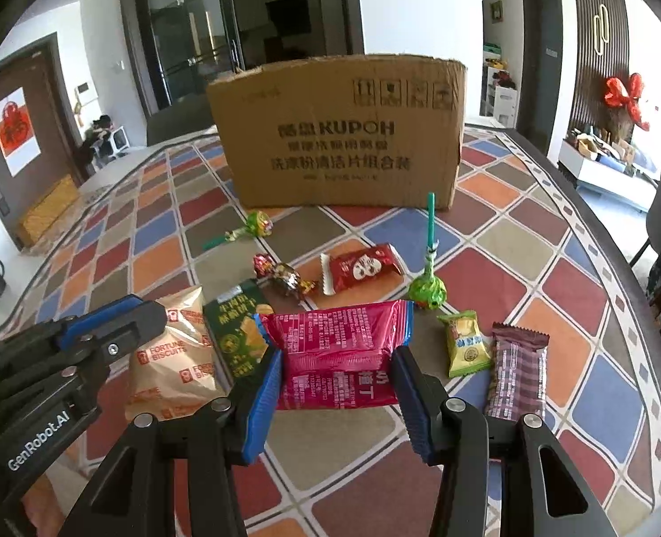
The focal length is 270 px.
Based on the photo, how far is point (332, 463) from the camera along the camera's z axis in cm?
11.8

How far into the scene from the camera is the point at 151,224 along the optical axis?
0.324 meters

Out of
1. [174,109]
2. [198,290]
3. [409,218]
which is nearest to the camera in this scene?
[198,290]

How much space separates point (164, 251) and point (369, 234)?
0.739ft

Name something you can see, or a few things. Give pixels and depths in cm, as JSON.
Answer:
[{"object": "yellow-green packet", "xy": [465, 343], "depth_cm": 14.4}, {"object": "red packet", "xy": [361, 268], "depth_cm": 19.3}, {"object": "pink packet", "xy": [338, 350], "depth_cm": 11.0}, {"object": "dark green packet", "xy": [240, 332], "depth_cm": 17.1}, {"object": "brown bar", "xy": [516, 372], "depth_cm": 12.9}]

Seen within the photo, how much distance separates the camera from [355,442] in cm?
12.6

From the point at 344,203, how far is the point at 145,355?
0.738 feet

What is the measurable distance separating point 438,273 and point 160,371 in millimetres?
203

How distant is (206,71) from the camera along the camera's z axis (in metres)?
1.298

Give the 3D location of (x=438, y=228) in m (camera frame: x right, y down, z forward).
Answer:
(0.101, -0.038, 0.243)

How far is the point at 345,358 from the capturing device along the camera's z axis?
0.108 meters

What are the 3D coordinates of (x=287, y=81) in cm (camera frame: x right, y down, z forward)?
(-3.6, -15.4, 18.7)

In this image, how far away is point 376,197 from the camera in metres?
0.264

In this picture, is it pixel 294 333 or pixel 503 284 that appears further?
pixel 503 284

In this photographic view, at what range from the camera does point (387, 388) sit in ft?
0.341

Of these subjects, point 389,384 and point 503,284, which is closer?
point 389,384

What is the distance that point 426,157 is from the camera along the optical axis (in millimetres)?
220

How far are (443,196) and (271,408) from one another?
0.238m
